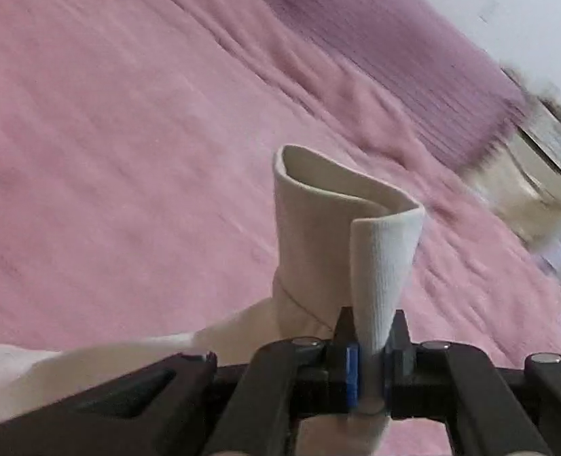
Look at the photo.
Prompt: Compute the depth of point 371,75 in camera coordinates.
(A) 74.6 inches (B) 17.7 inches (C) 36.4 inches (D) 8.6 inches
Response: A

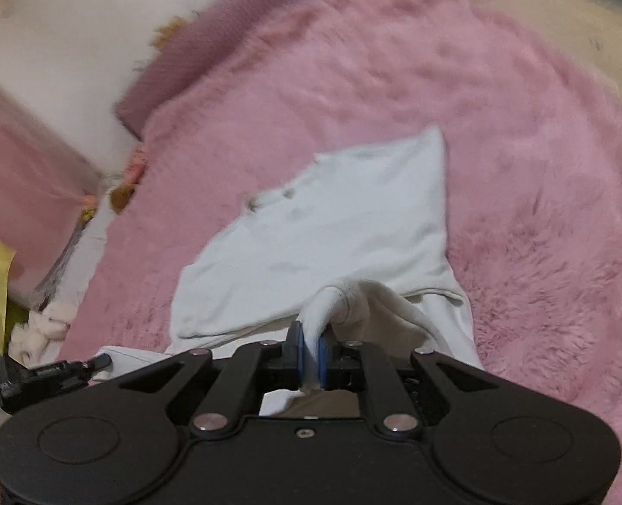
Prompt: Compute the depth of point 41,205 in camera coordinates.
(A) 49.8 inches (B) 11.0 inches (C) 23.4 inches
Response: A

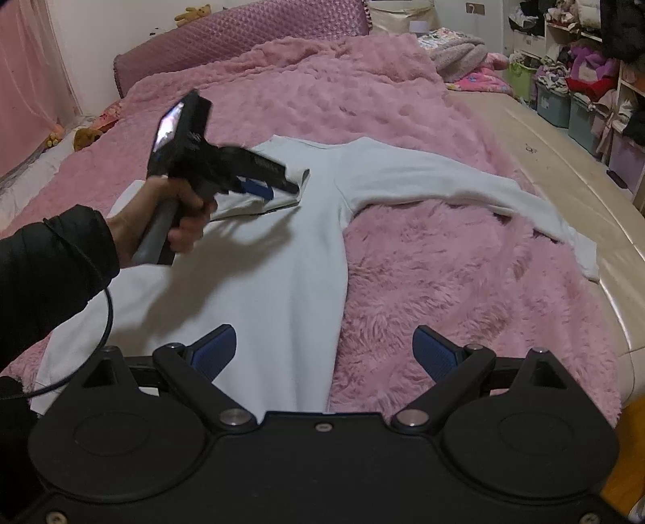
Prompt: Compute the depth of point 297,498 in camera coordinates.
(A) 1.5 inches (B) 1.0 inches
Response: A

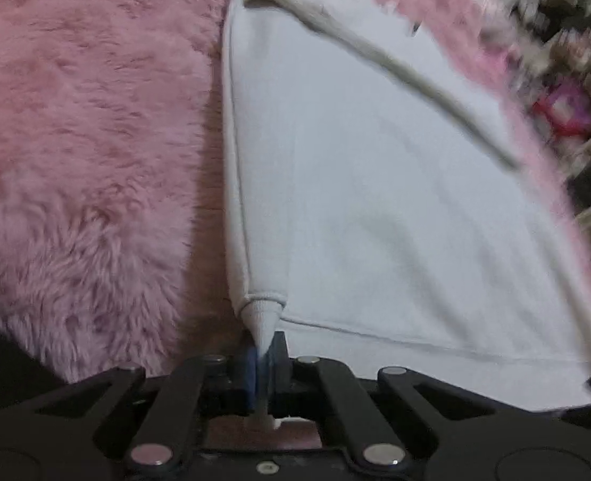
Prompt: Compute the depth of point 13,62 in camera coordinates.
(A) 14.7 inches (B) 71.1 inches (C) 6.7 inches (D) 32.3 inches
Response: C

